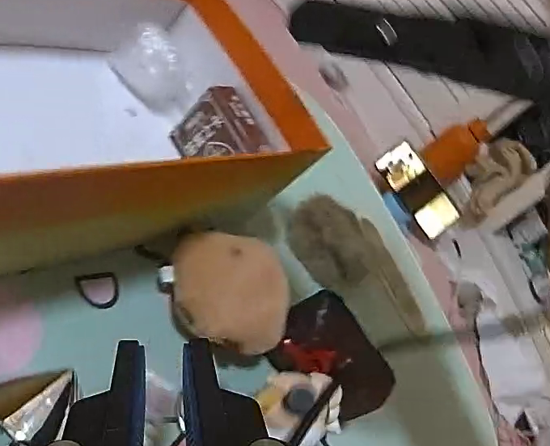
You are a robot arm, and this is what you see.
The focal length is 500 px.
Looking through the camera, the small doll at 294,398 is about 183 millimetres away.
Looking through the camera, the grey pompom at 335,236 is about 280 millimetres away.
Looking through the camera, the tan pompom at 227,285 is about 189 millimetres away.
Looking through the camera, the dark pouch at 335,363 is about 198 millimetres away.
